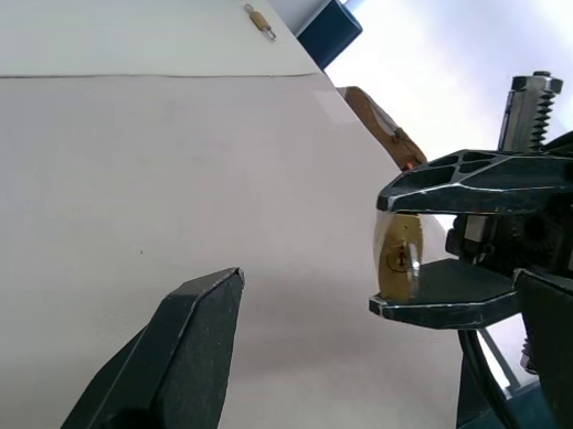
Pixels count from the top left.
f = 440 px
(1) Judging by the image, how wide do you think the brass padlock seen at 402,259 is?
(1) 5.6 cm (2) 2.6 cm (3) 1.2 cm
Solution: (3) 1.2 cm
